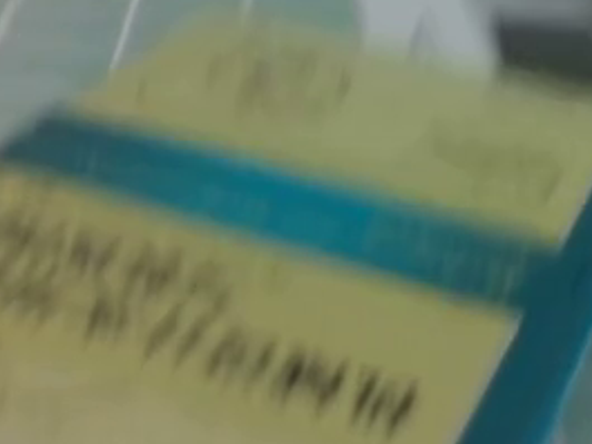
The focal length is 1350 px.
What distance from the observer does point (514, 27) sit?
61.8 centimetres

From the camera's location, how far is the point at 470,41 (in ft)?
1.960

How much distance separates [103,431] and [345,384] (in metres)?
0.060

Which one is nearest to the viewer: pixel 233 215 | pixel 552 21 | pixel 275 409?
pixel 275 409

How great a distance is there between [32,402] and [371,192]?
14.0 centimetres

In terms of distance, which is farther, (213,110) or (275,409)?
(213,110)

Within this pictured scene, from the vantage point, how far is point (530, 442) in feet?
1.078

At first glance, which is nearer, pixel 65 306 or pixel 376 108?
pixel 65 306

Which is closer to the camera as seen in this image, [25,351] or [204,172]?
[25,351]

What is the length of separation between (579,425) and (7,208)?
0.576 ft

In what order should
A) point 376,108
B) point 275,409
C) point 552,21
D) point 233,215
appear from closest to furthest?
point 275,409 < point 233,215 < point 376,108 < point 552,21

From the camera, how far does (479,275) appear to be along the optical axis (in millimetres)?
390

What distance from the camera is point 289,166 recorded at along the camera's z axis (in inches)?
17.29

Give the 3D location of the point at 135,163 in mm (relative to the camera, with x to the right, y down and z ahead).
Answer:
(-50, -18, 433)

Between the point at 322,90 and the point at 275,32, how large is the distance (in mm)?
54

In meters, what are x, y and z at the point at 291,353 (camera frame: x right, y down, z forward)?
(-0.001, 0.034, 0.351)

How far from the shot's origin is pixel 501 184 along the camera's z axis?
441 mm

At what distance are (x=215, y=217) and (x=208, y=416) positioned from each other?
0.093 metres

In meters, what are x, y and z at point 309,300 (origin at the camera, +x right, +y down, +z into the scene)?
(0.004, 0.021, 0.372)

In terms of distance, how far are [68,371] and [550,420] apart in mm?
120

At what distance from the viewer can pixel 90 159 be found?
1.417 ft

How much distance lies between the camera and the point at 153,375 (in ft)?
1.114

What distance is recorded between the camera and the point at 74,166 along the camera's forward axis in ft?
1.405
